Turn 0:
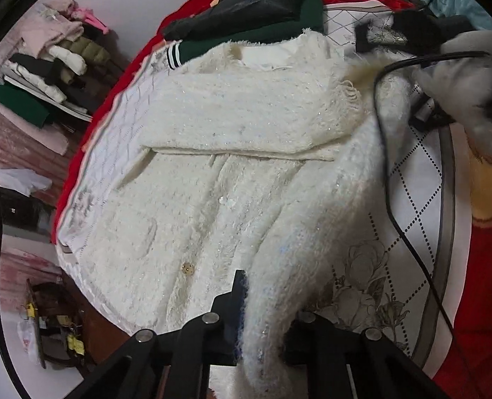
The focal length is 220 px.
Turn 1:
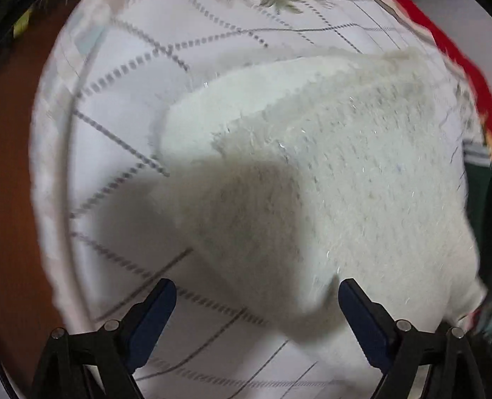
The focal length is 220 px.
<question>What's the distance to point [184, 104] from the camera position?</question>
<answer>3.9 in</answer>
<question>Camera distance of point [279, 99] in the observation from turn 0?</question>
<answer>11.0 in</answer>
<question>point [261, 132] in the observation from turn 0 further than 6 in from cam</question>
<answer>yes</answer>
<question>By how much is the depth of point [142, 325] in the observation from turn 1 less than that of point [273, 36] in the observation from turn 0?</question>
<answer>12.5 in</answer>
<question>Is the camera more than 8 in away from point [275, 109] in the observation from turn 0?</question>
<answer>yes</answer>
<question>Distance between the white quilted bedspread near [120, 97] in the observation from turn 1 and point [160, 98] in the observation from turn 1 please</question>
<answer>1.0 in</answer>
